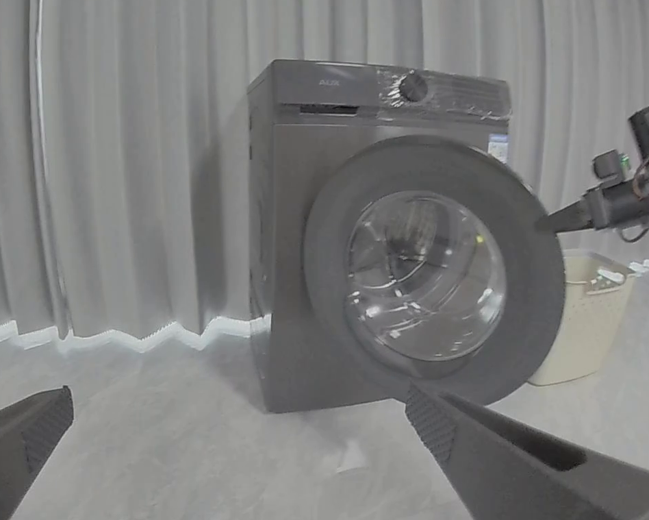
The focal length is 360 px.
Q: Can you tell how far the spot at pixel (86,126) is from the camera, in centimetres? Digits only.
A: 84.6
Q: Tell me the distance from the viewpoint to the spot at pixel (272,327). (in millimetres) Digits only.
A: 799
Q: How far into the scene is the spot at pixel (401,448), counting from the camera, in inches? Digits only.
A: 33.3
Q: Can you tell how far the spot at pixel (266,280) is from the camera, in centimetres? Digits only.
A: 81.2
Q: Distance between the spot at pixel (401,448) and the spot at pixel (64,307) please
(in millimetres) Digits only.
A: 1102
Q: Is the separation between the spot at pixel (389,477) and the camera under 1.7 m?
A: yes
